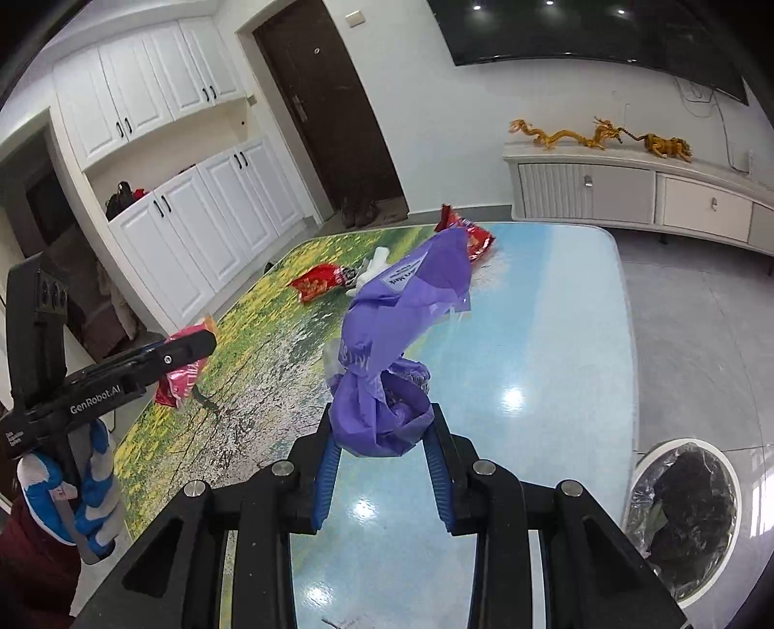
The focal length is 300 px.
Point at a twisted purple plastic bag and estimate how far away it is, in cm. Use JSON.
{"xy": [380, 411], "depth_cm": 9.7}
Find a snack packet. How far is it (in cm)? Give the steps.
Position in the image: (320, 278)
Opposite edges: (296, 289), (355, 269)
Size in the image = sqrt((355 - 296)**2 + (289 - 269)**2) = 62 px
Physical size ~ 8.4 cm
Depth = focal length * physical size / size in the image = 300 * 8.4 / 62 = 40.6 cm
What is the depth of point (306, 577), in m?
0.141
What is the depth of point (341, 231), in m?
1.980
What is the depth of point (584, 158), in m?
0.738
